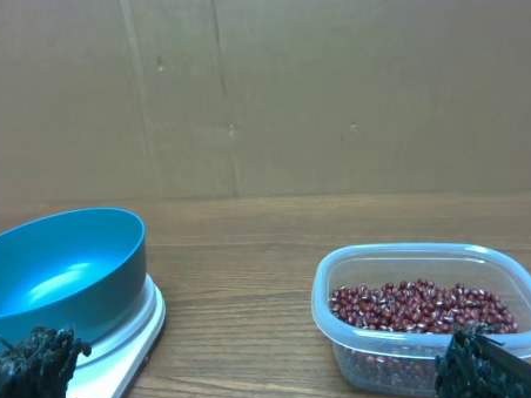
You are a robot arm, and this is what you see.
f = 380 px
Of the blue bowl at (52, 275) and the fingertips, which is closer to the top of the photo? The blue bowl at (52, 275).
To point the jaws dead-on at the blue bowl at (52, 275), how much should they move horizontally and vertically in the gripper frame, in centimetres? Left by 22.1 cm; down by 15.6 cm.
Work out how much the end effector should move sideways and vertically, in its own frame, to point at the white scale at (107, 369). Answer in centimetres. Left by 12.6 cm; down by 17.4 cm.
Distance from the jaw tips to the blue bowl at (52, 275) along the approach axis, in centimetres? 25.8 cm.
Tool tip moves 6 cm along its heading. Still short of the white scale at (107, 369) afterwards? Yes.
